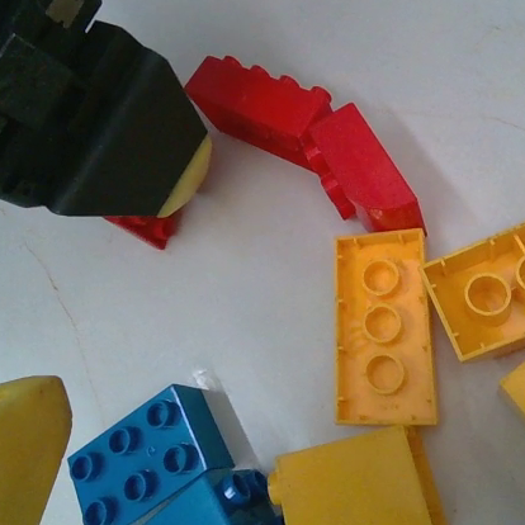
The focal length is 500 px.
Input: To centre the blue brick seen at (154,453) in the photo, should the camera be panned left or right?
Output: left
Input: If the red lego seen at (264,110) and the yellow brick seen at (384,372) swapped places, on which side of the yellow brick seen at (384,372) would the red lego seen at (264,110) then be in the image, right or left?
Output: right
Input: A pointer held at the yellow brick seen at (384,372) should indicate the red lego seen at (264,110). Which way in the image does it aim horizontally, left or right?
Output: left
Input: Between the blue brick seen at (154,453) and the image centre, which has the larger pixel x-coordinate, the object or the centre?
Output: the centre
